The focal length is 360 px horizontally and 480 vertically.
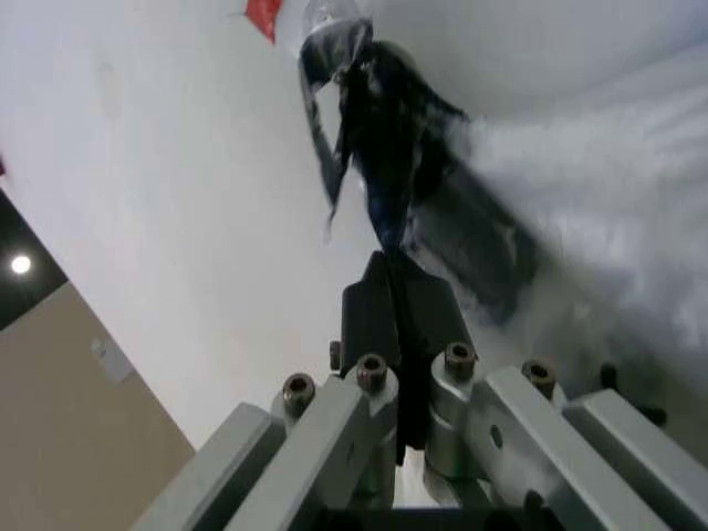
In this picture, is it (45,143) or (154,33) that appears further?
(45,143)

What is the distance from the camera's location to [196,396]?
603mm

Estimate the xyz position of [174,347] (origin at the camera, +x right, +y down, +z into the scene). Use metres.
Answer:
(-0.280, 0.093, 0.569)

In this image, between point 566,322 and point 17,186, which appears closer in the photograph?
point 566,322

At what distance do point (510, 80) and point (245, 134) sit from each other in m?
0.188

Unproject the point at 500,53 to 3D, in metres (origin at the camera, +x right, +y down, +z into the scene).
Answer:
(0.064, -0.069, 0.151)

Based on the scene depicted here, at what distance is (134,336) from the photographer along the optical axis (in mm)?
684

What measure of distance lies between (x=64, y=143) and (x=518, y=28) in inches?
23.09

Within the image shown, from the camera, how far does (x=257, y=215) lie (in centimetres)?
29.9

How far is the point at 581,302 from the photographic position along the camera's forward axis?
0.148 meters

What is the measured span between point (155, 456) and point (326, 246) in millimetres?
2076

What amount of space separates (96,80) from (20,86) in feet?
0.833

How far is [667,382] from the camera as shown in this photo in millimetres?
140

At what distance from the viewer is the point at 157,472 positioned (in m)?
1.879

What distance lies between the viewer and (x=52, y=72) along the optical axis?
424 mm

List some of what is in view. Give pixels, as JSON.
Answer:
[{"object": "tape strip", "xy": [264, 17]}, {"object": "bag", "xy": [576, 198]}]

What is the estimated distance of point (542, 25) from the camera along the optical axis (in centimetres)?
13.9

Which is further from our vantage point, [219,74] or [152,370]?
[152,370]
